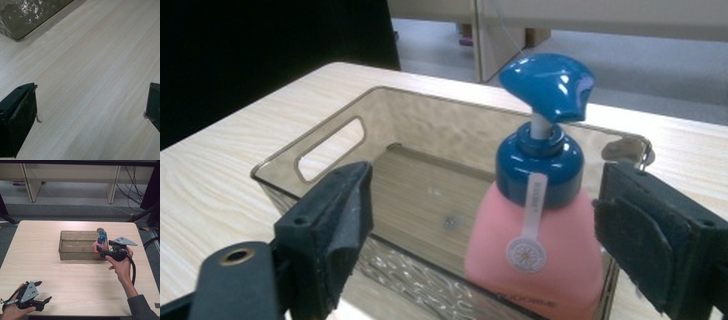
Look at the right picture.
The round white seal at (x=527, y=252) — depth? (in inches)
That's 5.6 inches.
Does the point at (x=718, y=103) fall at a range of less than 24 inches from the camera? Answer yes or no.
No
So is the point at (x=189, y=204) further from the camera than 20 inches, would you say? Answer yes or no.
No
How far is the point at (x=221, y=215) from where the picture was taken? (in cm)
It's about 33.8 centimeters away.
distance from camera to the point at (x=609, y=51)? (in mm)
2034 millimeters.
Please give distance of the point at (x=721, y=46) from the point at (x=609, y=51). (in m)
Close to 0.620 meters.
